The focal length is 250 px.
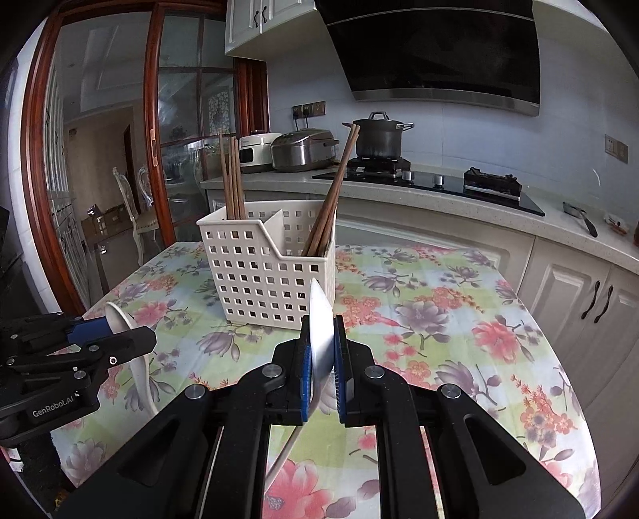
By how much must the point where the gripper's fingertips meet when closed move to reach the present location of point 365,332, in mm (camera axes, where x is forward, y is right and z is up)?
(167, 54, -49)

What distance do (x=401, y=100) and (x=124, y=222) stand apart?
499.7 cm

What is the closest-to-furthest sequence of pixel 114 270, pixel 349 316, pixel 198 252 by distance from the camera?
pixel 349 316, pixel 198 252, pixel 114 270

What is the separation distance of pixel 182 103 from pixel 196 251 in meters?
1.207

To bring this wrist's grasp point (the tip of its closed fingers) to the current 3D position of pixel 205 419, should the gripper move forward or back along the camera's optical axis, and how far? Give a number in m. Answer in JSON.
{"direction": "back", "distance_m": 0.072}

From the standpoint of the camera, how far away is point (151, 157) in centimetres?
102.9

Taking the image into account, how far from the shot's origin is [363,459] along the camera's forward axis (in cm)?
15.5

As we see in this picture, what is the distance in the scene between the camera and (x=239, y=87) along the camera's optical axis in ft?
4.332

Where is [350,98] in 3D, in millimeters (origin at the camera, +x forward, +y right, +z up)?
(1125, 157, 903)

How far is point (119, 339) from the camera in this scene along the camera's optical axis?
105 mm

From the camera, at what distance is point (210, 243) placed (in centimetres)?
25.9

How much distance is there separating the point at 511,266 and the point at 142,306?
85.1 cm

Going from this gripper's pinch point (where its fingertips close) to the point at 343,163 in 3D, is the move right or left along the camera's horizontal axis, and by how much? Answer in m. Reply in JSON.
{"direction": "right", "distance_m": 0.025}

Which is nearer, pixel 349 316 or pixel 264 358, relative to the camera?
pixel 264 358

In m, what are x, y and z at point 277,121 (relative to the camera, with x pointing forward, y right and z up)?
(1.469, -0.297, 0.970)

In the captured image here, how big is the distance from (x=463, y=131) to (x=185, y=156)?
153.2 cm

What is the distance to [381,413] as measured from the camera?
0.208 feet

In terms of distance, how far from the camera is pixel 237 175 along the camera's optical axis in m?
0.310

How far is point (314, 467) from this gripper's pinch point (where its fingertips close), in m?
0.131

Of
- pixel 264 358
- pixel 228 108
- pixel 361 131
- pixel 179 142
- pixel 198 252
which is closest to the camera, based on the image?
pixel 264 358

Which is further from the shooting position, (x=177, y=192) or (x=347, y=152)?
(x=177, y=192)

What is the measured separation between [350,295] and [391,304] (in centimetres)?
6.5

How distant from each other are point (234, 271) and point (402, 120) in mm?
1157

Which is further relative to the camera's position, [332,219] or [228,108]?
[228,108]

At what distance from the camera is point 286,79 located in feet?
4.196

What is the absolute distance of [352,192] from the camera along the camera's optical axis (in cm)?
71.6

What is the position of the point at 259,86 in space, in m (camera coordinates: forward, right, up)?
(1.364, -0.434, 1.242)
